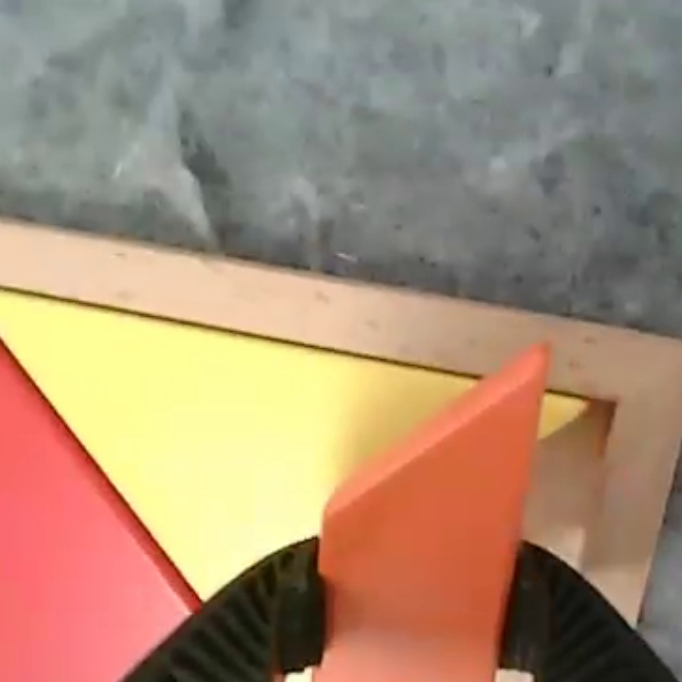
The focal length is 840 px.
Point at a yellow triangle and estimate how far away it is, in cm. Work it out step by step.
Position in the image: (235, 425)
Edge pixels: (177, 568), (222, 330)
Size in pixels = √((222 - 177)² + (568 - 330)²) = 242 px
Real size ≈ 4.1 cm
Depth = focal length · real size / size in pixels = 840 · 4.1 / 242 = 14.2 cm
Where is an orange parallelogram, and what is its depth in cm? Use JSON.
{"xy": [423, 557], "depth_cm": 11.1}
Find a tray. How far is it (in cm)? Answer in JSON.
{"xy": [637, 455], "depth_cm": 12.4}
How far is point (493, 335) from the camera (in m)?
0.122
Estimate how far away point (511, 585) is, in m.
0.115
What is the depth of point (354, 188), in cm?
12.8
